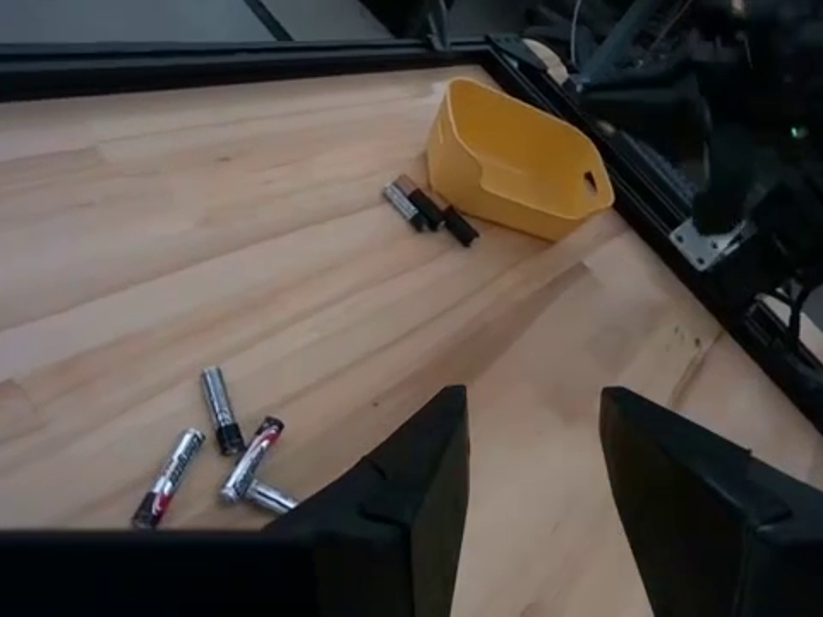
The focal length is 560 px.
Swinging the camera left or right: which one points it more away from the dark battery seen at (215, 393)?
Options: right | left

right

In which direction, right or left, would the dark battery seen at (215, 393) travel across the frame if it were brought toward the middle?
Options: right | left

right

